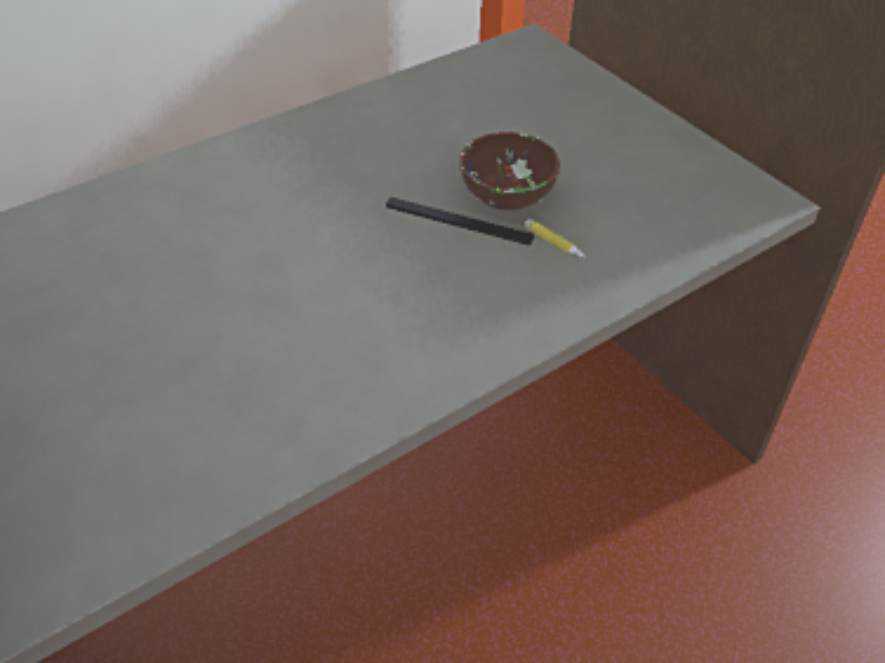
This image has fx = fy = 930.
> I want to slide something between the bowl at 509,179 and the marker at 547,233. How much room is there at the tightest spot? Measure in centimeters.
2 cm
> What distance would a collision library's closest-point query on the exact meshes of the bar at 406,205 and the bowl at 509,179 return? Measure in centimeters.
2 cm
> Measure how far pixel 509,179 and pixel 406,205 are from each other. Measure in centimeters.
15 cm
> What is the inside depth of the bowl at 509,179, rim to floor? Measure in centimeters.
5 cm
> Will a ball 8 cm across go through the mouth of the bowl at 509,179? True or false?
true
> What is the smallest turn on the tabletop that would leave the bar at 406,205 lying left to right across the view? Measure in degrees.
21 deg
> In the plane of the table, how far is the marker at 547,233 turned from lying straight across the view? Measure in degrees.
44 deg
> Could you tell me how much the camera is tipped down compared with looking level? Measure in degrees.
47 deg
